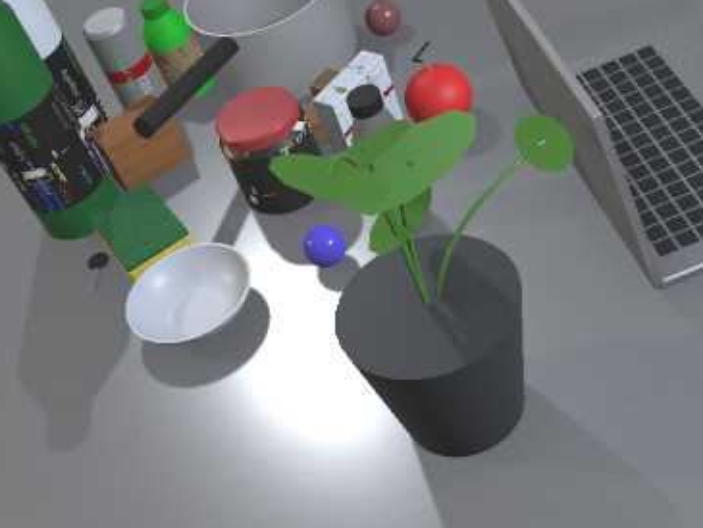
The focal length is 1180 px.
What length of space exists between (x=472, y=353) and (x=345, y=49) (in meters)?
0.582

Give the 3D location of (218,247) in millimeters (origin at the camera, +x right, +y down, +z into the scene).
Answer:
(-124, -15, 1113)

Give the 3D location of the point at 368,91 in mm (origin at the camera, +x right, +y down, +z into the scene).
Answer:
(15, -145, 1007)

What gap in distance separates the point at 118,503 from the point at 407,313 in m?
0.308

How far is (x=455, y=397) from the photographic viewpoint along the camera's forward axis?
2.714ft

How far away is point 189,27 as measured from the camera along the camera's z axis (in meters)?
1.313

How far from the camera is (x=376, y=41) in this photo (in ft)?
4.341

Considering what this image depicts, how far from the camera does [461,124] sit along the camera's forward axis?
0.764 m

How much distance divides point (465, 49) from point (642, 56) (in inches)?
7.87

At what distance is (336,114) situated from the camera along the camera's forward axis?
1131mm

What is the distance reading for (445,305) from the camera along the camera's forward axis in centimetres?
84.4

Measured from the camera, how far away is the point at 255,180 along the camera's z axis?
3.704 ft

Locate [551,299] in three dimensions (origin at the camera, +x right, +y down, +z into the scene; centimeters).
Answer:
(16.8, 3.0, 98.7)

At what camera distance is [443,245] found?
0.886m

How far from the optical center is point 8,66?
1099mm
